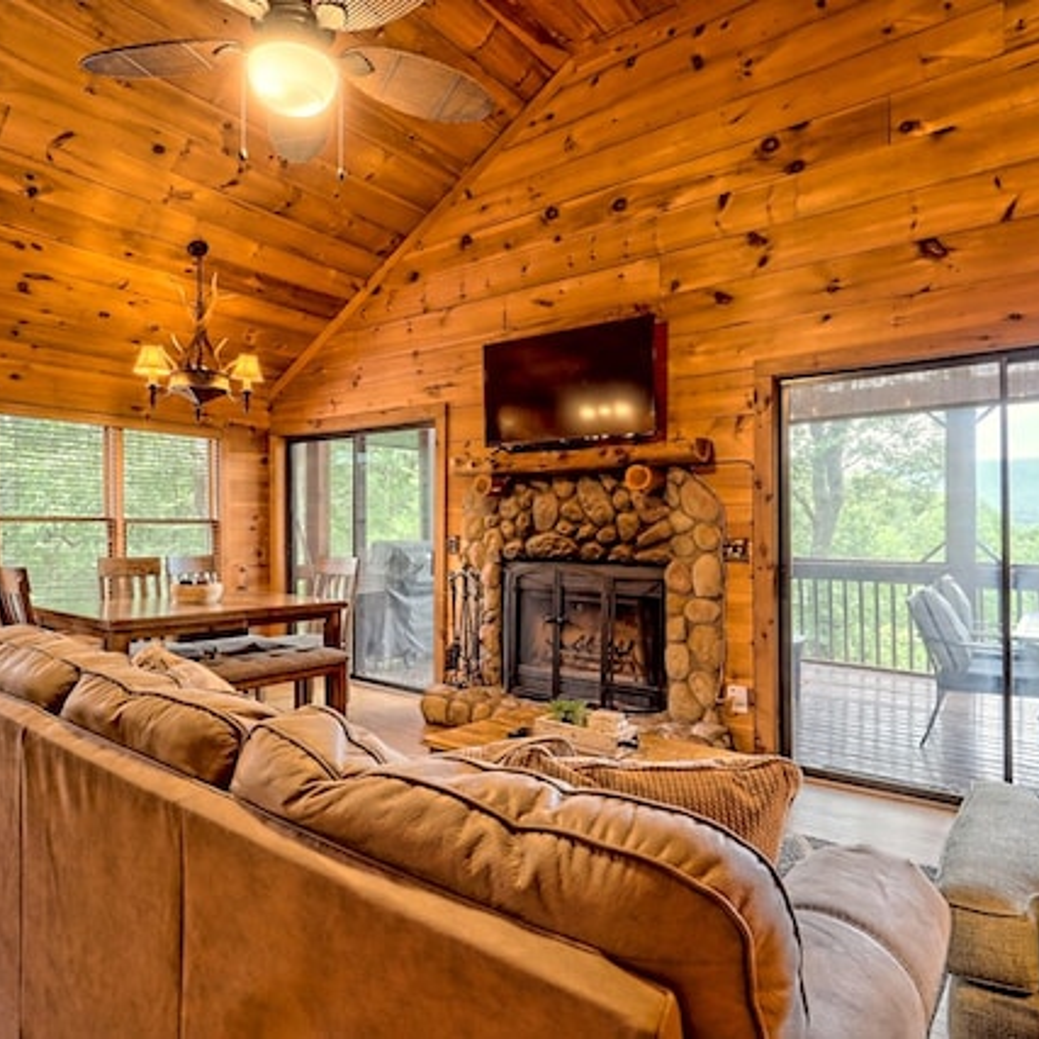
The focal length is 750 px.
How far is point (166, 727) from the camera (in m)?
1.323
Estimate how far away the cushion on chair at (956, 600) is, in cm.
337.9
